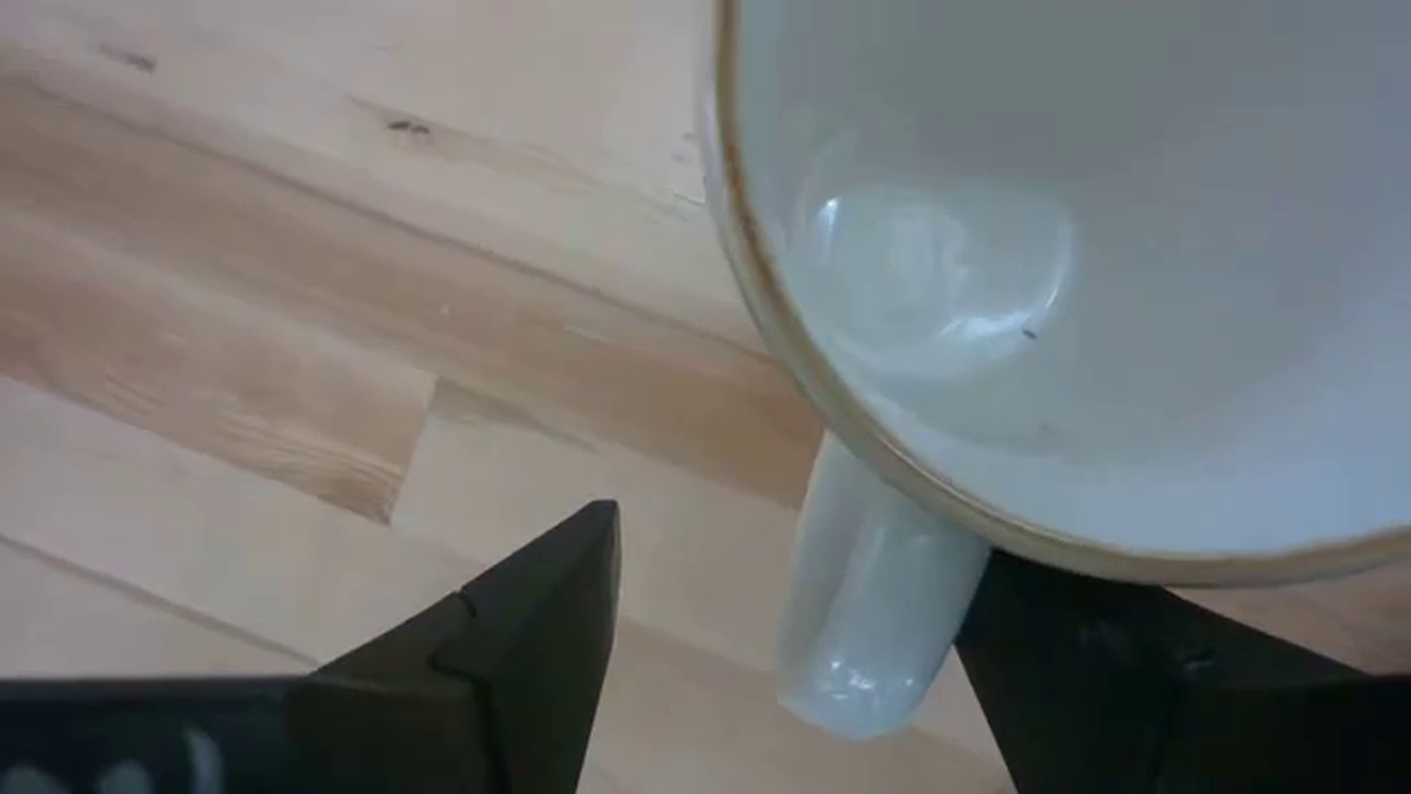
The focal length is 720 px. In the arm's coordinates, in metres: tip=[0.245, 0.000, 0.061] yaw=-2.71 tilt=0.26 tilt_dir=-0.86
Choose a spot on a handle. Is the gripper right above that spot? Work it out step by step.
Handle: at (889, 563)
Where the gripper would land: (772, 439)
Gap right in the image ≈ 0.012 m
Gap up in the image ≈ 0.003 m
Image right, in the arm's axes = (cos(yaw), sin(yaw)) = (cos(-2.71), sin(-2.71)) = (-0.908, -0.418)
Image up, in the arm's axes = (-sin(yaw), cos(yaw)) = (0.418, -0.908)
Move = gap right · image right + gap up · image up = 0.012 · (-0.908, -0.418) + 0.003 · (0.418, -0.908) = (-0.010, -0.008) m
New position = tip + move = (0.245, 0.000) + (-0.010, -0.008) = (0.235, -0.008) m
Distance to move = √((-0.010)² + (-0.008)²) = 0.013 m
Lined up (within 0.02 m)? 0.013 < 0.02, so yes
